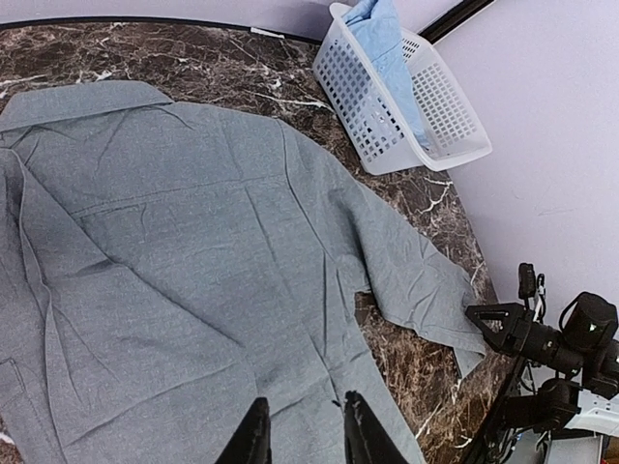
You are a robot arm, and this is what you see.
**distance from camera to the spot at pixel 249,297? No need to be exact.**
284 mm

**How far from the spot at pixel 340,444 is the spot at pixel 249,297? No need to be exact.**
170 mm

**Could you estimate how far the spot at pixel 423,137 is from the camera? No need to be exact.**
546 mm

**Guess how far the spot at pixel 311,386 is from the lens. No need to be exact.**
282 mm

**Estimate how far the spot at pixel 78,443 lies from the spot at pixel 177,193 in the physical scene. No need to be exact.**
216 mm

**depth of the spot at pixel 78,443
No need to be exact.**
162 mm

